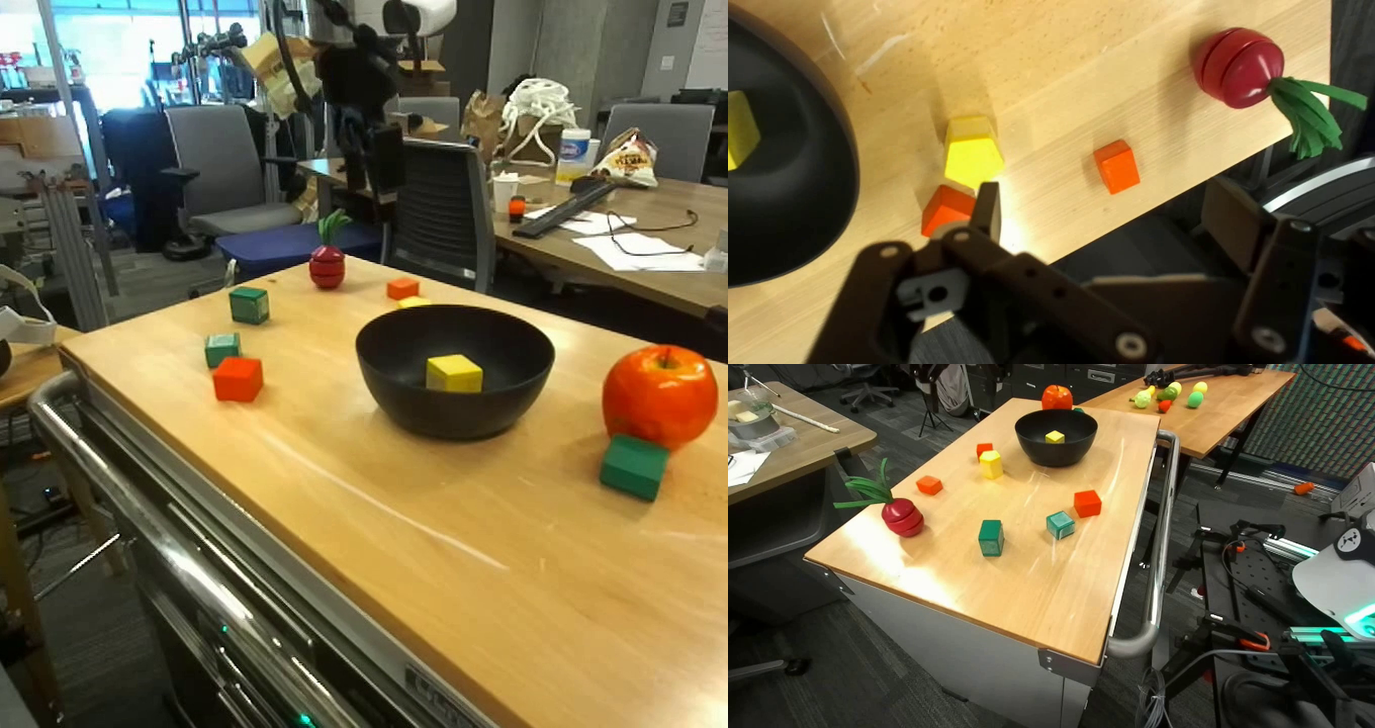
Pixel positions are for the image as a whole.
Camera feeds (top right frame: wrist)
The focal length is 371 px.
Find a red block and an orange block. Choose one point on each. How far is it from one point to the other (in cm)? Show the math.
Red block: pixel (947, 209), depth ≈ 28.9 cm
Orange block: pixel (1117, 166), depth ≈ 31.1 cm
Offset across the image ≈ 14.0 cm
Depth offset = 31.1 - 28.9 = 2.2 cm
Total distance = sqrt(offset across the image^2 + depth offset^2) = sqrt(14.0^2 + 2.2^2) = 14.2 cm
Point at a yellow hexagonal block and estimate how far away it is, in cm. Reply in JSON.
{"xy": [972, 154], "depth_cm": 25.8}
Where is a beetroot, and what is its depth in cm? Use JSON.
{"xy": [1239, 68], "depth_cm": 25.4}
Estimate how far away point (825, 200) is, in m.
0.251
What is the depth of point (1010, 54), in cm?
26.6
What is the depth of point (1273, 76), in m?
0.259
